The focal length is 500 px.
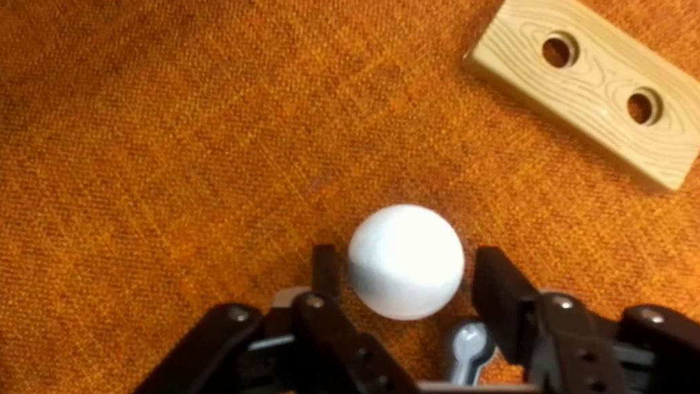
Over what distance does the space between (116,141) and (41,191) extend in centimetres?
3.2

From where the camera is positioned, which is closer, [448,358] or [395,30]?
[448,358]

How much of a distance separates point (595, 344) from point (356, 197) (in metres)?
0.101

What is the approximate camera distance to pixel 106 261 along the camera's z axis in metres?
0.173

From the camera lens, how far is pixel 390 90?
0.635 ft

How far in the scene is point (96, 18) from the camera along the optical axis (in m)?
0.186

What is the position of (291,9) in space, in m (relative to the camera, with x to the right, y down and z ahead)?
(-0.023, -0.072, 0.194)

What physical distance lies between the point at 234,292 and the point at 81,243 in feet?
0.188

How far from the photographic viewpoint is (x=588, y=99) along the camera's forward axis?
18.5cm

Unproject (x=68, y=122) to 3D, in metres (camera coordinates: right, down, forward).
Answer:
(-0.103, -0.027, 0.178)

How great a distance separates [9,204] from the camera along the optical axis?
0.171 m

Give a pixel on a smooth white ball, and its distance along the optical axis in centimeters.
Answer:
[406,263], 15.4 centimeters

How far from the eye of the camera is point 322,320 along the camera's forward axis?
0.377 feet

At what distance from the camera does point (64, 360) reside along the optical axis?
0.546 ft

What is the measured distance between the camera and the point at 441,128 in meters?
0.193

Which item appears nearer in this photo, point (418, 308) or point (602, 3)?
point (418, 308)

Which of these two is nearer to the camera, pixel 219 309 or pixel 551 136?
pixel 219 309

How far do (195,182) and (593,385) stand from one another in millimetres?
140
